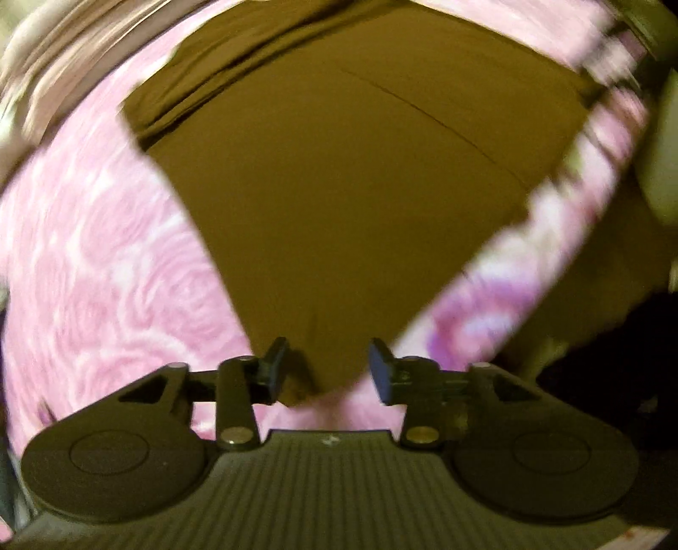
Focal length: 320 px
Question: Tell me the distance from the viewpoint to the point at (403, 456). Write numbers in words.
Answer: two inches

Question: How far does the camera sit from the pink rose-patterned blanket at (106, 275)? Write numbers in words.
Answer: ten inches

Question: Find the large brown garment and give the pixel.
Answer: (360, 191)

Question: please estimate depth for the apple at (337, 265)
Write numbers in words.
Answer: apple not found

